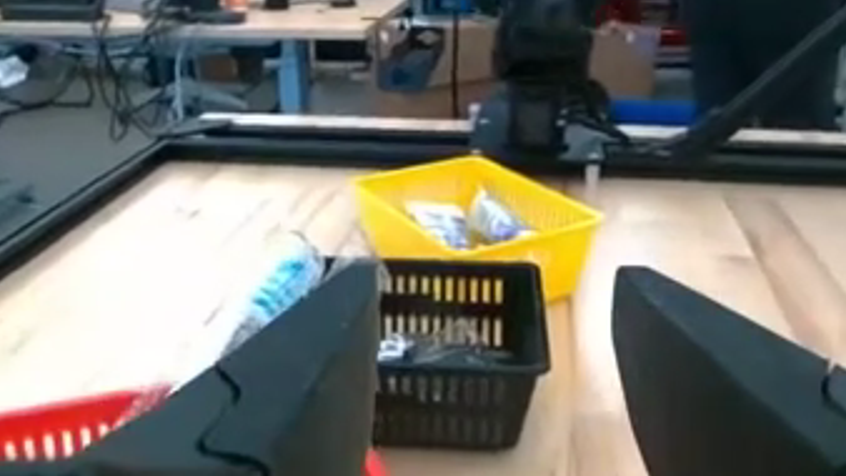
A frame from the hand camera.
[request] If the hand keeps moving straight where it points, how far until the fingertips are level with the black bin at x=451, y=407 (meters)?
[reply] around 0.207 m
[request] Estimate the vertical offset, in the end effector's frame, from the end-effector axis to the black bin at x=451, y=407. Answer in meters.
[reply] down 0.168 m
